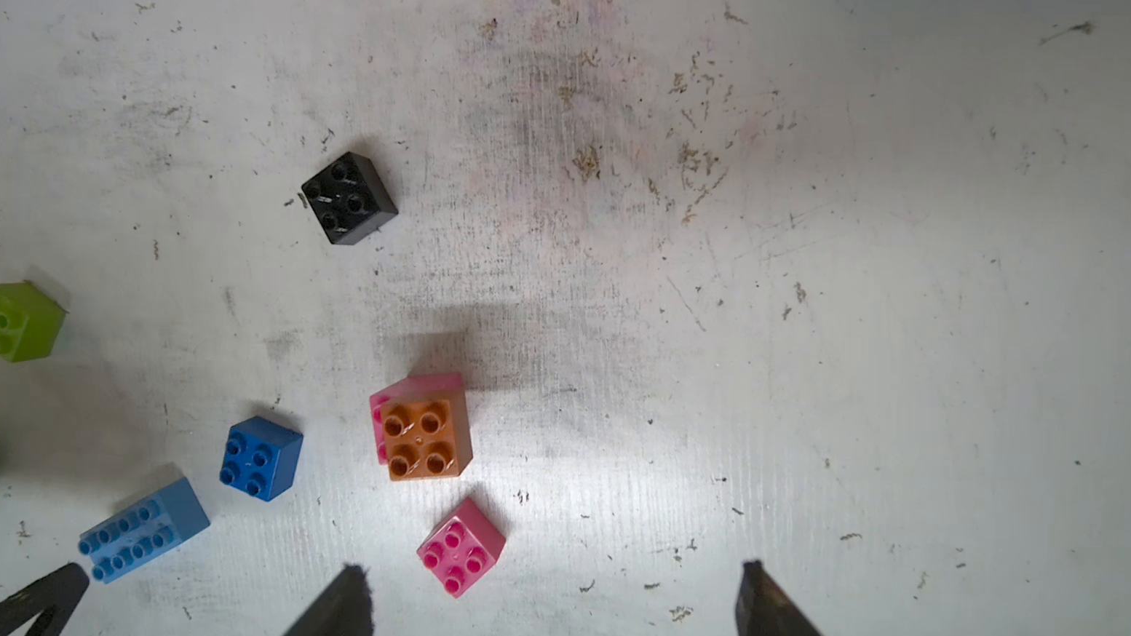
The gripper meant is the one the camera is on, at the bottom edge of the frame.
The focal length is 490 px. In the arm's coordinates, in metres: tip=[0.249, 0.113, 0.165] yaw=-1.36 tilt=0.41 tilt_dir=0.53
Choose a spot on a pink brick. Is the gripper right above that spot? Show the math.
Pink brick: at (462, 551)
Going straight down, the gripper lands at: (598, 402)
Gap right in the image: about -0.069 m
Gap up in the image: about -0.072 m
Image right, in the arm's axes = (cos(yaw), sin(yaw)) = (cos(-1.36), sin(-1.36)) = (0.209, -0.978)
Image up, in the arm's axes = (-sin(yaw), cos(yaw)) = (0.978, 0.209)
Move = gap right * image right + gap up * image up = -0.069 * (0.209, -0.978) + (-0.072) * (0.978, 0.209) = (-0.085, 0.052) m
Goal = tip + move = (0.249, 0.113) + (-0.085, 0.052) = (0.164, 0.165) m
Length of the move = sqrt((-0.085)^2 + 0.052^2) = 0.100 m
Lined up (within 0.02 m)? 0.100 >= 0.02, so no
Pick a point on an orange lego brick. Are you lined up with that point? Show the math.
Orange lego brick: at (423, 418)
Going straight down, the gripper lands at: (598, 402)
Gap right in the image: about -0.070 m
Gap up in the image: about 0.005 m, ignoring height (the point only appears below the landing spot because of the viewpoint)
Image right, in the arm's axes = (cos(yaw), sin(yaw)) = (cos(-1.36), sin(-1.36)) = (0.209, -0.978)
Image up, in the arm's axes = (-sin(yaw), cos(yaw)) = (0.978, 0.209)
Move = gap right * image right + gap up * image up = -0.070 * (0.209, -0.978) + 0.005 * (0.978, 0.209) = (-0.010, 0.070) m
Goal = tip + move = (0.249, 0.113) + (-0.010, 0.070) = (0.239, 0.183) m
Length of the move = sqrt((-0.010)^2 + 0.070^2) = 0.071 m
Lined up (within 0.02 m)? 0.071 >= 0.02, so no
